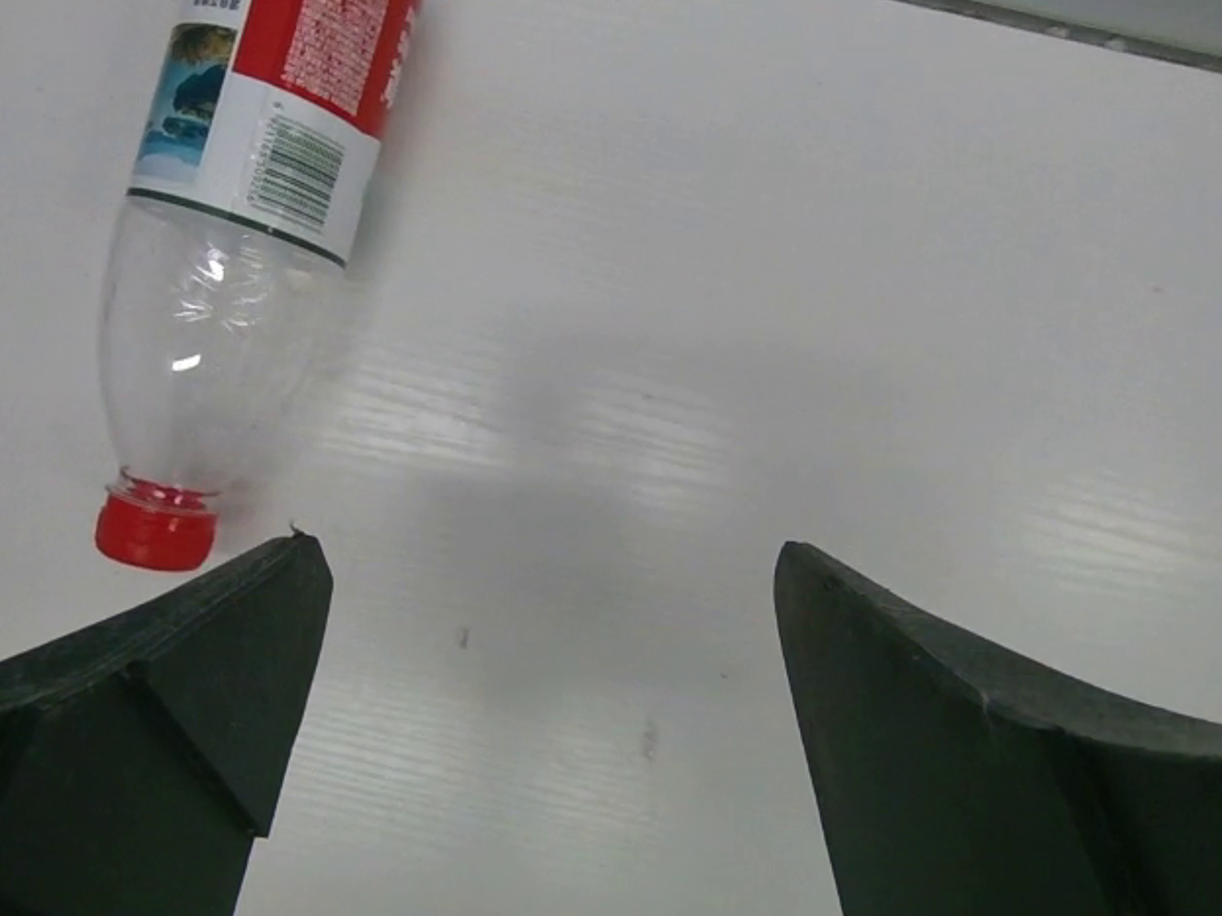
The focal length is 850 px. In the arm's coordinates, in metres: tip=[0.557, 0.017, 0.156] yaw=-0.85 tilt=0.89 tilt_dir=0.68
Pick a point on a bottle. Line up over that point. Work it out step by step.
Bottle: pixel (289, 50)
Where the gripper would land: (545, 510)
Error right in the picture ≈ -0.068 m
Error up in the picture ≈ 0.125 m
Picture right, in the arm's axes = (cos(yaw), sin(yaw)) = (cos(-0.85), sin(-0.85)) = (0.660, -0.751)
Picture up, in the arm's axes = (-sin(yaw), cos(yaw)) = (0.751, 0.660)
Move = error right × picture right + error up × picture up = -0.068 × (0.660, -0.751) + 0.125 × (0.751, 0.660) = (0.049, 0.134) m
Goal = tip + move = (0.557, 0.017) + (0.049, 0.134) = (0.606, 0.151) m
Length of the move = √(0.049² + 0.134²) = 0.143 m
Lined up before the move (within 0.02 m)? 0.143 ≥ 0.02, so no
